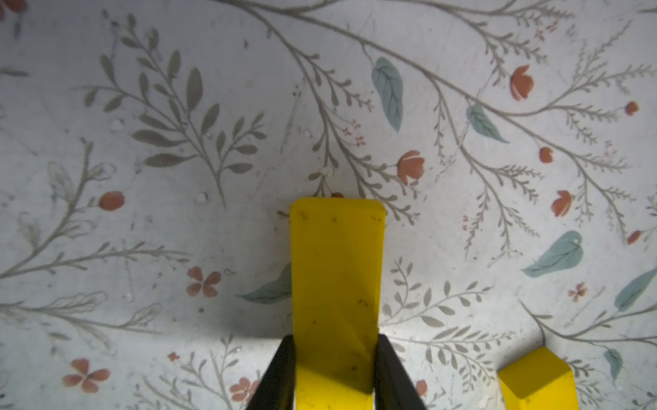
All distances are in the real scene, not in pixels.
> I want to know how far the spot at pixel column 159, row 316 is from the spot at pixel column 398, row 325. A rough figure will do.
roughly 10 centimetres
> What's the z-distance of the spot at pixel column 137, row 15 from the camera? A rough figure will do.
roughly 7 centimetres
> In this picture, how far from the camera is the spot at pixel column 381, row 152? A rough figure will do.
roughly 9 centimetres
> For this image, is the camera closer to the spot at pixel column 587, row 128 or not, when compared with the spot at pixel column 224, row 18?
no
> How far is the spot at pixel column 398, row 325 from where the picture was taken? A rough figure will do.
roughly 11 centimetres
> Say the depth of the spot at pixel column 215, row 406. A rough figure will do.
roughly 10 centimetres
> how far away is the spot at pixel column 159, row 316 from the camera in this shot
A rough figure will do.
roughly 9 centimetres
